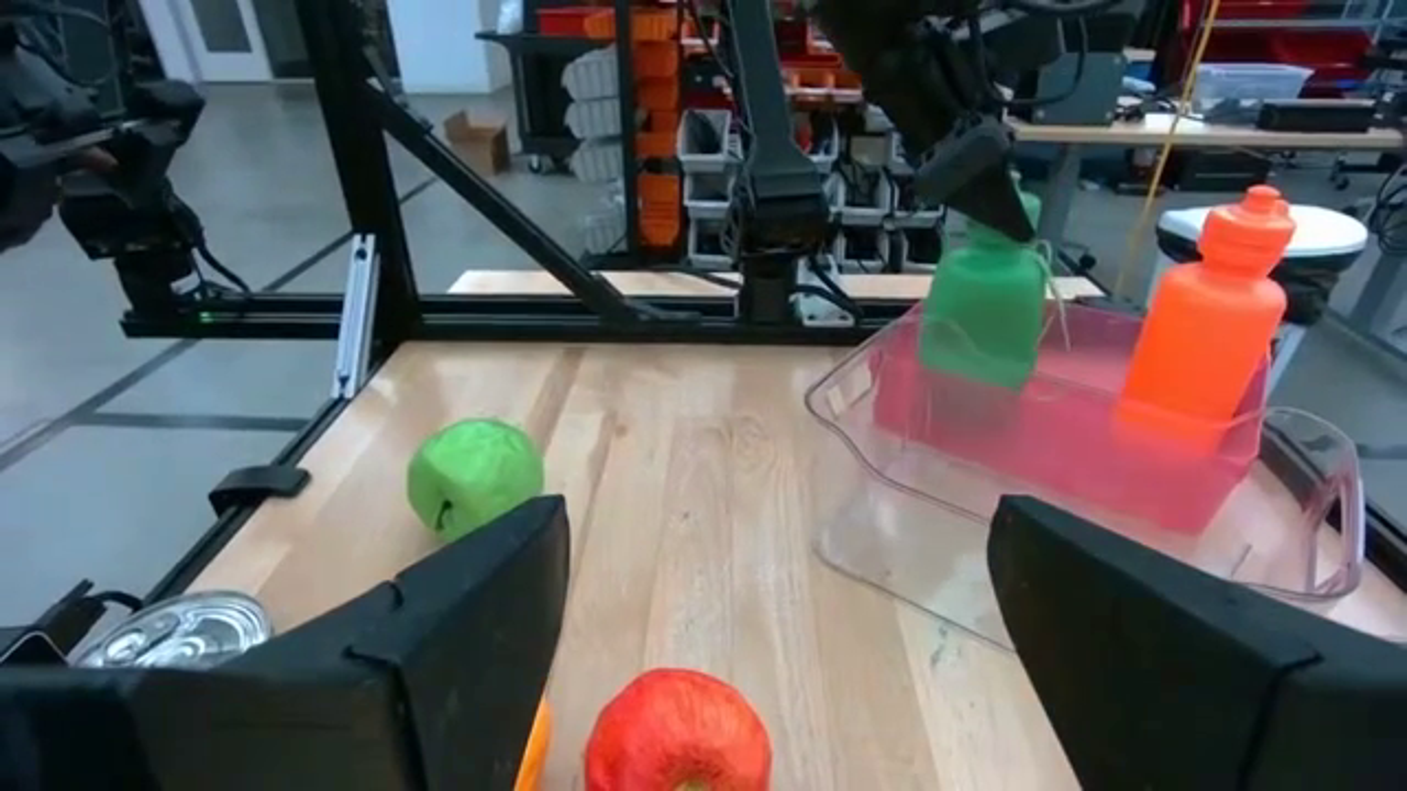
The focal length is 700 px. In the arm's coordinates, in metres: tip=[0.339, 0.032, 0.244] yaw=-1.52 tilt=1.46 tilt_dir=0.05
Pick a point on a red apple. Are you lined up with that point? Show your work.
Red apple: pixel (676, 739)
Where the gripper would land if it went straight down: below the image
Offset right in the image ≈ -0.027 m
Offset up in the image ≈ 0.087 m
Image right, in the arm's axes = (cos(yaw), sin(yaw)) = (cos(-1.52), sin(-1.52)) = (0.051, -0.999)
Image up, in the arm's axes = (-sin(yaw), cos(yaw)) = (0.999, 0.051)
Move = offset right · image right + offset up · image up = -0.027 · (0.051, -0.999) + 0.087 · (0.999, 0.051) = (0.086, 0.031) m
Goal = tip + move = (0.339, 0.032) + (0.086, 0.031) = (0.425, 0.063) m
Length of the move = √(0.086² + 0.031²) = 0.091 m
Lined up (within 0.02 m)? 0.091 ≥ 0.02, so no
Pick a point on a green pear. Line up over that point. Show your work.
Green pear: pixel (475, 464)
Where the gripper would land if it went straight down: below the image
Offset right in the image ≈ -0.153 m
Offset up in the image ≈ 0.265 m
Image right, in the arm's axes = (cos(yaw), sin(yaw)) = (cos(-1.52), sin(-1.52)) = (0.051, -0.999)
Image up, in the arm's axes = (-sin(yaw), cos(yaw)) = (0.999, 0.051)
Move = offset right · image right + offset up · image up = -0.153 · (0.051, -0.999) + 0.265 · (0.999, 0.051) = (0.257, 0.166) m
Goal = tip + move = (0.339, 0.032) + (0.257, 0.166) = (0.596, 0.198) m
Length of the move = √(0.257² + 0.166²) = 0.306 m
Lined up already (within 0.02 m)? 0.306 ≥ 0.02, so no
